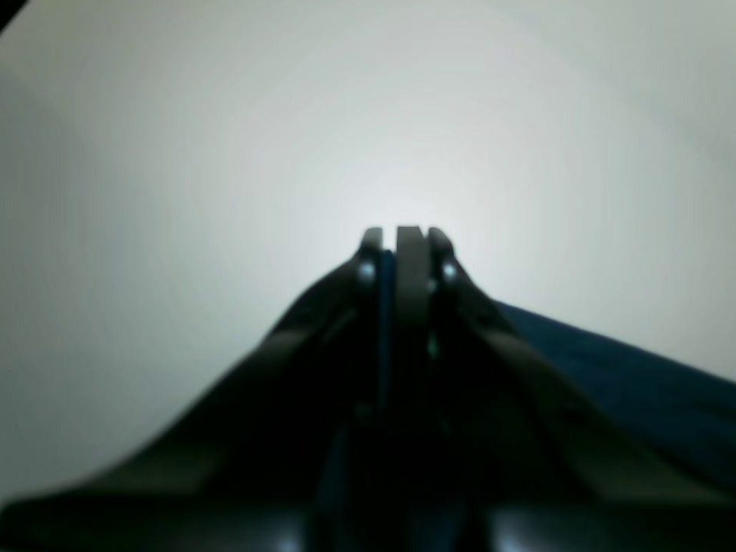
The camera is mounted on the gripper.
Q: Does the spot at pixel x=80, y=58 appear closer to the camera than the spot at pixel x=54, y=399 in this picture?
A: nope
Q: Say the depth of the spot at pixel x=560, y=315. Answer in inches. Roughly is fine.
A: About 8 inches.
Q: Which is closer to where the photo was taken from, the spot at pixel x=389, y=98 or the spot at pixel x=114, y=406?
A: The spot at pixel x=114, y=406, I think.
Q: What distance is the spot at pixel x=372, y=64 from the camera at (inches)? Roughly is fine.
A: About 11 inches.
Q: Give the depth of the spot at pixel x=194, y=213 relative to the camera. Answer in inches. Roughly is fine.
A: Close to 9 inches.
